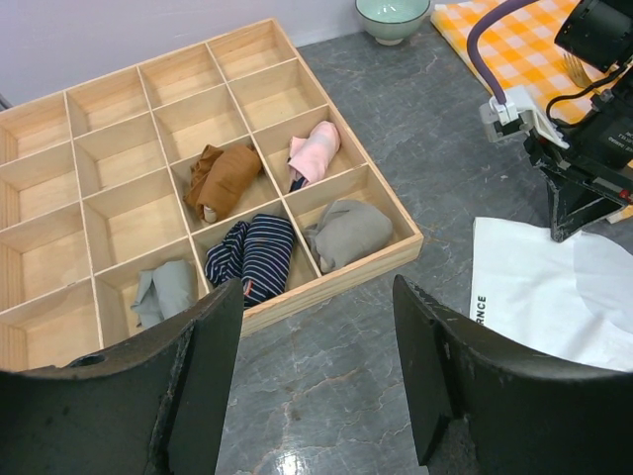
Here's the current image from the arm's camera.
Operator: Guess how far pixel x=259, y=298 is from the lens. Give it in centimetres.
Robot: ~38 cm
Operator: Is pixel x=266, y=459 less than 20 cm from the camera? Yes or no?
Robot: no
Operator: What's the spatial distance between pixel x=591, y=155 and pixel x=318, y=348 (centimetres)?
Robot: ~31 cm
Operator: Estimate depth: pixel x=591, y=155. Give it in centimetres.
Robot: ~34 cm
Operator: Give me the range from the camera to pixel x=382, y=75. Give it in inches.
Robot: ~23 in
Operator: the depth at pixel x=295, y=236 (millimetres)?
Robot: ~444 mm
